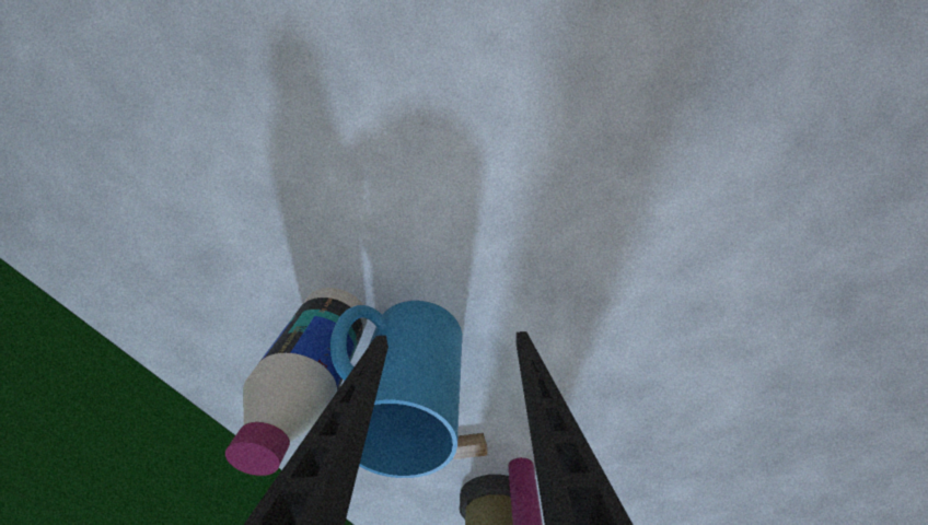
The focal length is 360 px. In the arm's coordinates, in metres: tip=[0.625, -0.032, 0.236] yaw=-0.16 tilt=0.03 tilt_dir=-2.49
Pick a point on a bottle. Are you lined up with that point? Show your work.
Bottle: pixel (292, 382)
Spot straight below the gripper: (462, 213)
Gap right in the image ≈ -0.106 m
Gap up in the image ≈ -0.071 m
Image right, in the arm's axes = (cos(yaw), sin(yaw)) = (cos(-0.16), sin(-0.16)) = (0.987, -0.159)
Image up, in the arm's axes = (-sin(yaw), cos(yaw)) = (0.159, 0.987)
Move = gap right · image right + gap up · image up = -0.106 · (0.987, -0.159) + (-0.071) · (0.159, 0.987) = (-0.116, -0.053) m
New position = tip + move = (0.625, -0.032) + (-0.116, -0.053) = (0.509, -0.085) m
Distance to move = √((-0.116)² + (-0.053)²) = 0.128 m
Lined up (within 0.02 m)? 0.128 ≥ 0.02, so no
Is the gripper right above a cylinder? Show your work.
Cylinder: pixel (523, 492)
Spot straight below the gripper: (462, 213)
Gap right in the image ≈ 0.053 m
Gap up in the image ≈ -0.301 m
Image right, in the arm's axes = (cos(yaw), sin(yaw)) = (cos(-0.16), sin(-0.16)) = (0.987, -0.159)
Image up, in the arm's axes = (-sin(yaw), cos(yaw)) = (0.159, 0.987)
Move = gap right · image right + gap up · image up = 0.053 · (0.987, -0.159) + (-0.301) · (0.159, 0.987) = (0.004, -0.306) m
New position = tip + move = (0.625, -0.032) + (0.004, -0.306) = (0.629, -0.338) m
Distance to move = √(0.004² + (-0.306)²) = 0.306 m
Lined up (within 0.02 m)? 0.306 ≥ 0.02, so no
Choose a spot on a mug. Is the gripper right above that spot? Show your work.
Mug: pixel (410, 382)
Spot straight below the gripper: (462, 213)
Gap right in the image ≈ -0.034 m
Gap up in the image ≈ -0.082 m
Image right, in the arm's axes = (cos(yaw), sin(yaw)) = (cos(-0.16), sin(-0.16)) = (0.987, -0.159)
Image up, in the arm's axes = (-sin(yaw), cos(yaw)) = (0.159, 0.987)
Move = gap right · image right + gap up · image up = -0.034 · (0.987, -0.159) + (-0.082) · (0.159, 0.987) = (-0.047, -0.076) m
New position = tip + move = (0.625, -0.032) + (-0.047, -0.076) = (0.578, -0.108) m
Distance to move = √((-0.047)² + (-0.076)²) = 0.089 m
Lined up (within 0.02 m)? 0.089 ≥ 0.02, so no
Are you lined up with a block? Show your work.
Block: pixel (471, 446)
Spot straight below the gripper: (462, 213)
Gap right in the image ≈ -0.002 m
Gap up in the image ≈ -0.262 m
Image right, in the arm's axes = (cos(yaw), sin(yaw)) = (cos(-0.16), sin(-0.16)) = (0.987, -0.159)
Image up, in the arm's axes = (-sin(yaw), cos(yaw)) = (0.159, 0.987)
Move = gap right · image right + gap up · image up = -0.002 · (0.987, -0.159) + (-0.262) · (0.159, 0.987) = (-0.044, -0.258) m
New position = tip + move = (0.625, -0.032) + (-0.044, -0.258) = (0.581, -0.290) m
Distance to move = √((-0.044)² + (-0.258)²) = 0.262 m
Lined up (within 0.02 m)? 0.262 ≥ 0.02, so no
